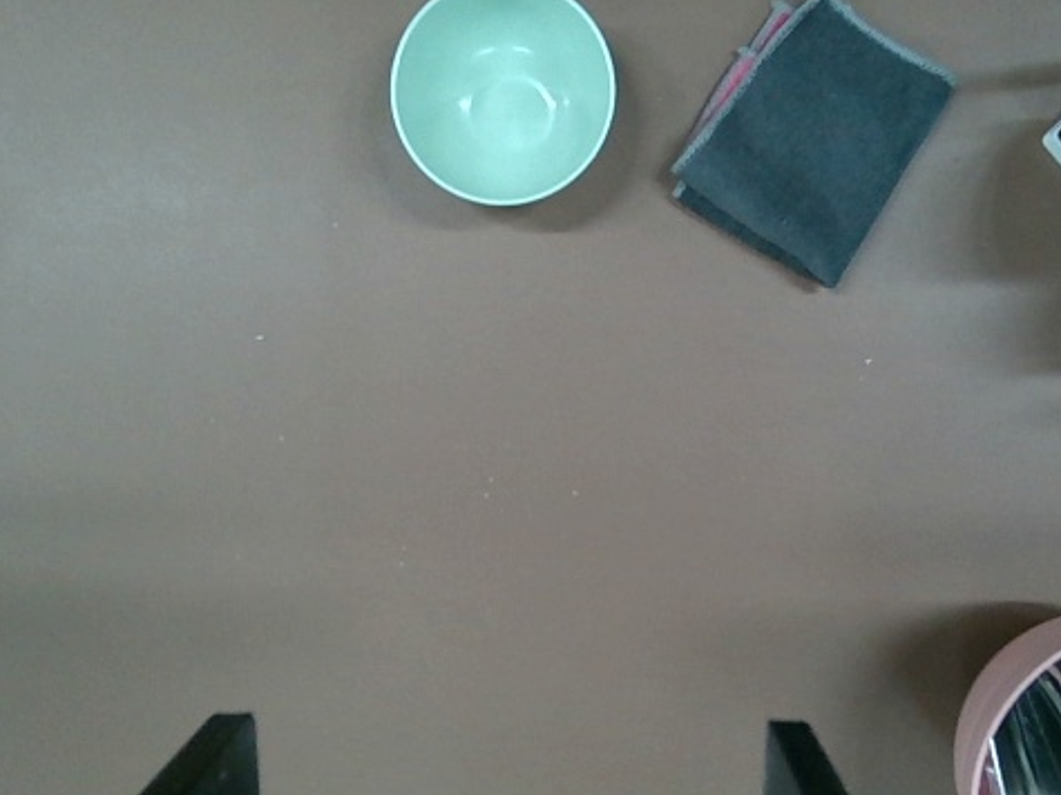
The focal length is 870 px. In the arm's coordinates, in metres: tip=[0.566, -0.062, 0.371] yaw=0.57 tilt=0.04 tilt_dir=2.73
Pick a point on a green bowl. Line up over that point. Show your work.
Green bowl: pixel (503, 74)
Going straight down, the gripper lands at: (564, 469)
Offset right in the picture ~ -0.032 m
Offset up in the picture ~ 0.233 m
Picture right, in the arm's axes = (cos(yaw), sin(yaw)) = (cos(0.57), sin(0.57)) = (0.842, 0.540)
Picture up, in the arm's axes = (-sin(yaw), cos(yaw)) = (-0.540, 0.842)
Move = offset right * picture right + offset up * picture up = -0.032 * (0.842, 0.540) + 0.233 * (-0.540, 0.842) = (-0.153, 0.179) m
Goal = tip + move = (0.566, -0.062) + (-0.153, 0.179) = (0.413, 0.117) m
Length of the move = sqrt((-0.153)**2 + 0.179**2) = 0.235 m
Lined up already (within 0.02 m)? 0.235 >= 0.02, so no
